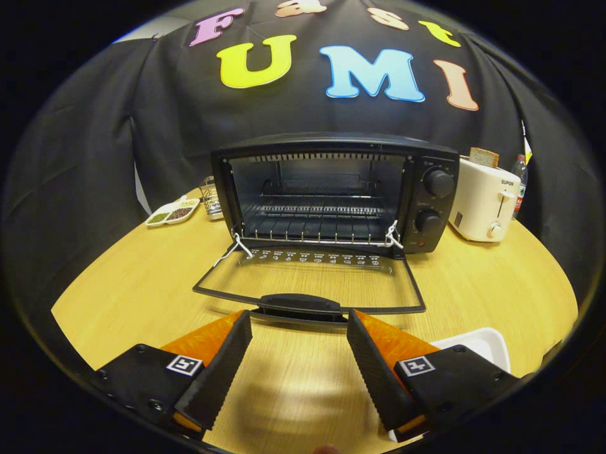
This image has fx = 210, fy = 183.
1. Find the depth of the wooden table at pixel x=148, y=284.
approx. 268mm
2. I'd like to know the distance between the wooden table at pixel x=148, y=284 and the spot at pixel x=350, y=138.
approx. 397mm
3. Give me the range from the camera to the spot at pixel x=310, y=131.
approx. 626mm
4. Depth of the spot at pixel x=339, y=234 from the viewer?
approx. 290mm
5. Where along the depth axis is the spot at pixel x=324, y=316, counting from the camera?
approx. 174mm
